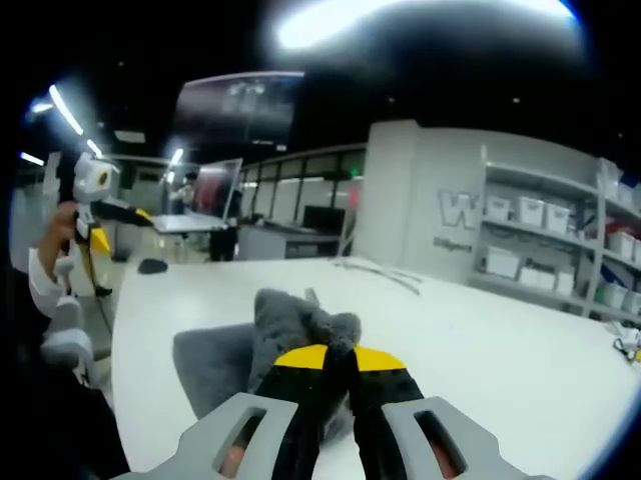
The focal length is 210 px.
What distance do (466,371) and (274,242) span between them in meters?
2.378

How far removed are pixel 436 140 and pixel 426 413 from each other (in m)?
3.210

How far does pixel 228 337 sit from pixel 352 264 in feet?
2.795

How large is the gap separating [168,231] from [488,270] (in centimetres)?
253.2

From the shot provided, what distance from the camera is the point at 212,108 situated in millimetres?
620

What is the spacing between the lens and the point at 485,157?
157.1cm

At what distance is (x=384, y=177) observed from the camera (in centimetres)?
276.3

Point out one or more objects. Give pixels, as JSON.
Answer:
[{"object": "bunched towel", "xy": [290, 329]}]

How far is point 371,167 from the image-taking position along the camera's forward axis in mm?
2877

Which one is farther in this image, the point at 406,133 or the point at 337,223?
the point at 337,223

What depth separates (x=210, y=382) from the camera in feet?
0.519

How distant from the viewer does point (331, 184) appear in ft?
13.508

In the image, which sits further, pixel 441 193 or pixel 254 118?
pixel 441 193

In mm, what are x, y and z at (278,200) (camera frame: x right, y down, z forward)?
(-1314, -1171, 4966)

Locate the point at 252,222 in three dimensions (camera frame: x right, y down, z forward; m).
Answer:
(-1.082, -0.353, 2.718)

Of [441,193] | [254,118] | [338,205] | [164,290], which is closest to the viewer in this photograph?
[164,290]

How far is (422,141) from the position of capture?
2590mm

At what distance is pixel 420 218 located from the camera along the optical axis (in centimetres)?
265.3
